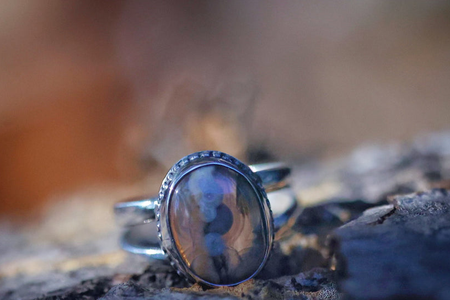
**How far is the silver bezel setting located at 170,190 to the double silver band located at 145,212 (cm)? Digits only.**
1.0

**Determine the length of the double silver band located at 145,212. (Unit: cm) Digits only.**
2.2

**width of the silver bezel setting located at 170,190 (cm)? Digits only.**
1.4

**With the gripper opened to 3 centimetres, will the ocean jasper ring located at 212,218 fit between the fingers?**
Yes.

